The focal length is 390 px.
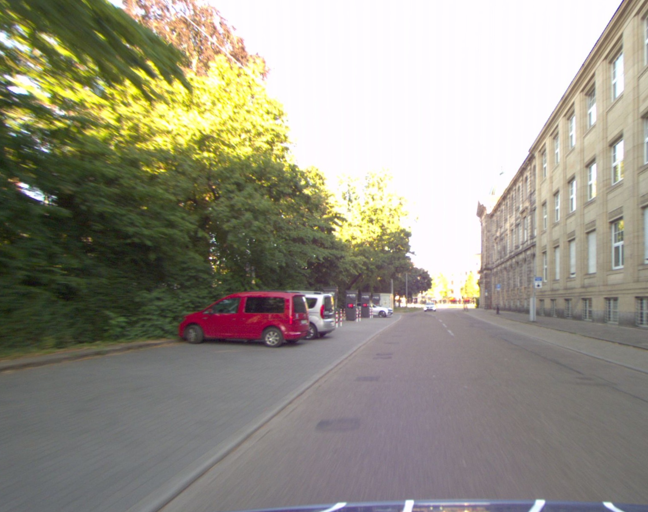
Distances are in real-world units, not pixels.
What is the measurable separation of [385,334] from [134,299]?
34.7 ft

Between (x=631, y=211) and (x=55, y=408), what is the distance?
21473 millimetres

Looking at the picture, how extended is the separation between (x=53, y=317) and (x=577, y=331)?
1902cm

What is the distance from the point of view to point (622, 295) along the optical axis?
1642 cm

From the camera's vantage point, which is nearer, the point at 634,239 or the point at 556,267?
the point at 634,239

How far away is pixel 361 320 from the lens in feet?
97.5

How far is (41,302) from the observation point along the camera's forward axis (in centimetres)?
1075

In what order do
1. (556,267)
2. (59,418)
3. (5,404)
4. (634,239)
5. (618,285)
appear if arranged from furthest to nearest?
(556,267) > (618,285) > (634,239) > (5,404) > (59,418)

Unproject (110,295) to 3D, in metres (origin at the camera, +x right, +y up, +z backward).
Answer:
(-5.97, -1.29, -12.92)

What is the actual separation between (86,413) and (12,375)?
148 inches

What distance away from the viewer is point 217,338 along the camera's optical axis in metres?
13.4

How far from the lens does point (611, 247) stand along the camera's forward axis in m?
18.5

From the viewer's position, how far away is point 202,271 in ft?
55.4

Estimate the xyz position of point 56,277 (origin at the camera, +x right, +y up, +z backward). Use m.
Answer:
(-6.46, -0.69, -11.51)

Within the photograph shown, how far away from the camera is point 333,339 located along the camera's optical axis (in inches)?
642

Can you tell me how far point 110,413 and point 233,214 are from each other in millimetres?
11298

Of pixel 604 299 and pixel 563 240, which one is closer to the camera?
pixel 604 299

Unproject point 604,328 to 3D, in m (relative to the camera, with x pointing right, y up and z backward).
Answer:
(14.19, -3.52, -16.66)

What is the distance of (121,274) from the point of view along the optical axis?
529 inches

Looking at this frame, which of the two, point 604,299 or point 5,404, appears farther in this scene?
point 604,299

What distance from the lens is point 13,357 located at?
33.1 feet

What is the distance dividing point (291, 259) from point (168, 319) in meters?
12.6

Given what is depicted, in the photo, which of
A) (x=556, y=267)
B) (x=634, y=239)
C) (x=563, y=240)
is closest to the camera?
(x=634, y=239)
